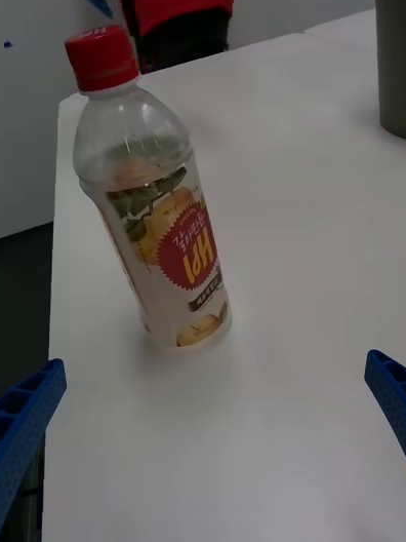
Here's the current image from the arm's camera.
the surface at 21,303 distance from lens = 1603mm.
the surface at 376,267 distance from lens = 318mm.
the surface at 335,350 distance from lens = 267mm.
